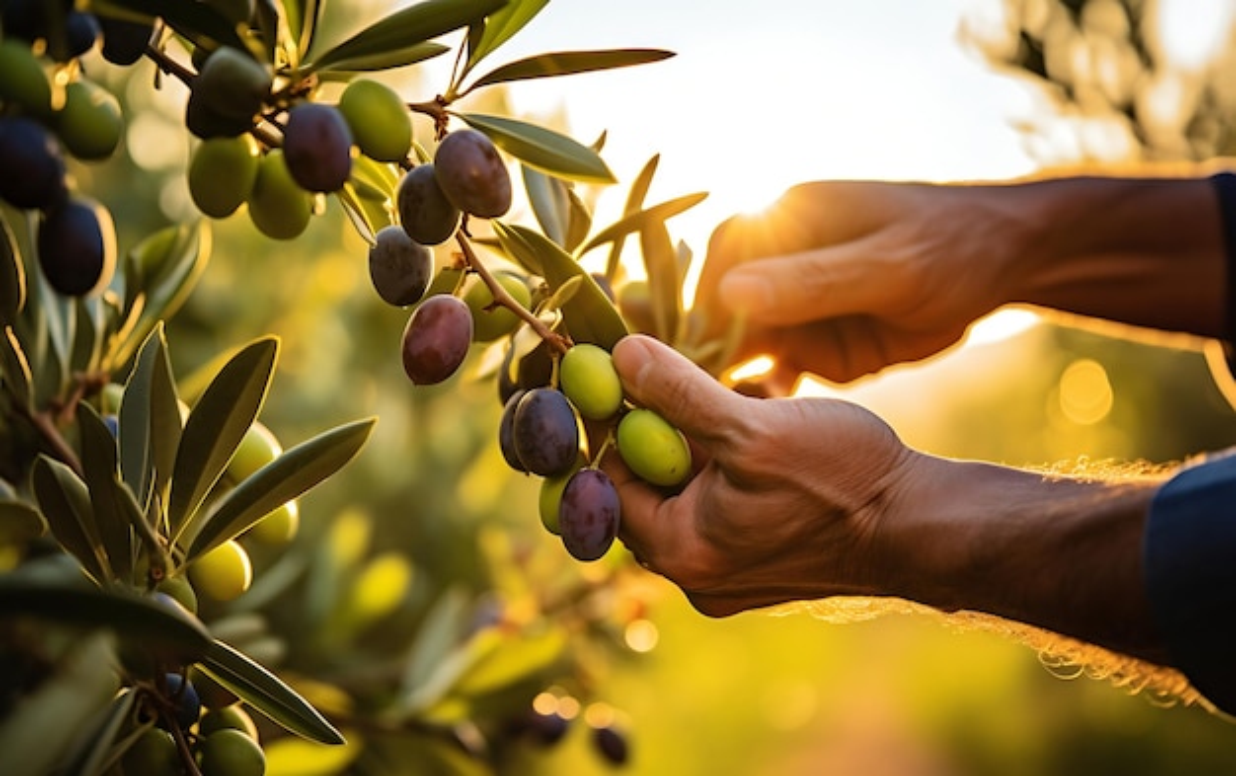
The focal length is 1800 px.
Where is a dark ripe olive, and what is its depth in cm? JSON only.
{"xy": [77, 247], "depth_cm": 41.2}
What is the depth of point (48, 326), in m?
0.52
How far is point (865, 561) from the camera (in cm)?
58.3
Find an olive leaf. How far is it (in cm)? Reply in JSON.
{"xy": [567, 64], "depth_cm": 48.4}
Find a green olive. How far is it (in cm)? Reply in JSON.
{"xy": [279, 200], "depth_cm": 46.9}
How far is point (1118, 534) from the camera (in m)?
0.56
